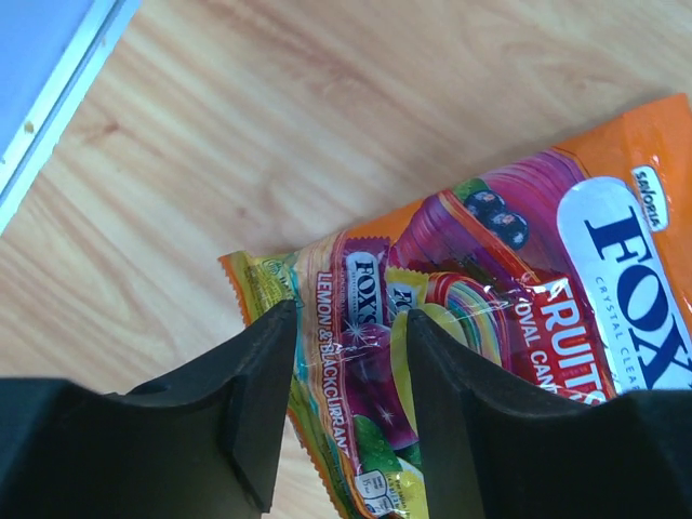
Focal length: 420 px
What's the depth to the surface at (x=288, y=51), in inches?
Roughly 6.6 inches.
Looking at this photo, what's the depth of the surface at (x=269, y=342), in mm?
Somewhere near 107 millimetres.
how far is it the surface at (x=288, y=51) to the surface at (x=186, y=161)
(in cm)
Estimated: 6.2 centimetres.
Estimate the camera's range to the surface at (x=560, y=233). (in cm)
Roughly 14.1 centimetres from the viewpoint.
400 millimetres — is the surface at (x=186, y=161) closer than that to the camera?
Yep
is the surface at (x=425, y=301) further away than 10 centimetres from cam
Yep
